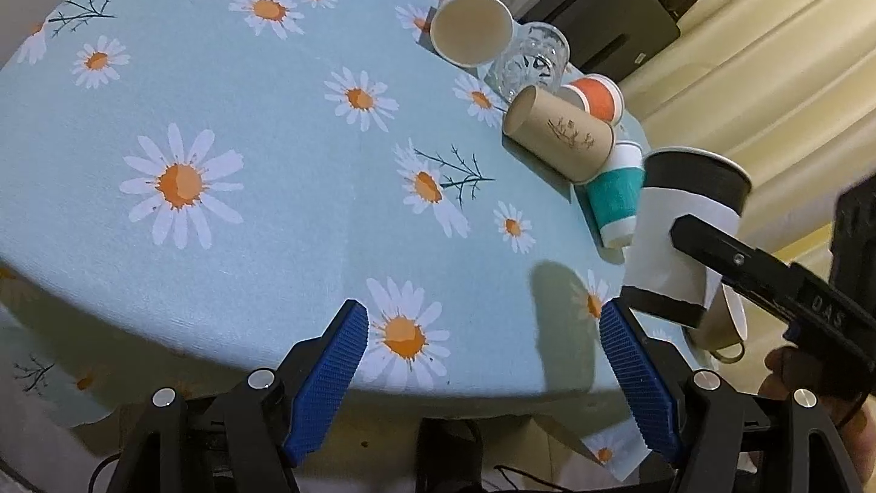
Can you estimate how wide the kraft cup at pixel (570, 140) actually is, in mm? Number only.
56
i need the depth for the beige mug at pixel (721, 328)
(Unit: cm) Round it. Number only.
37
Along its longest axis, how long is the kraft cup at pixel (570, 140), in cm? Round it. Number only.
10
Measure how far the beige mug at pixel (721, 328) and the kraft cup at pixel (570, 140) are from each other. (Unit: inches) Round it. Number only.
12
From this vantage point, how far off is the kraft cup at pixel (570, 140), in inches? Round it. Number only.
12
